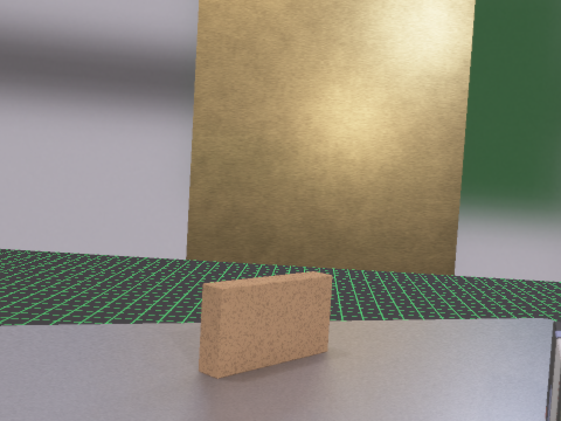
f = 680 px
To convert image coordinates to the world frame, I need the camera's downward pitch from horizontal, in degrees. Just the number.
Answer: 4
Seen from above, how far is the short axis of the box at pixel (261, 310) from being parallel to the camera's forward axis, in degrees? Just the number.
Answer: 44
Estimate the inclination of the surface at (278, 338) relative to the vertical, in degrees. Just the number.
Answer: 0
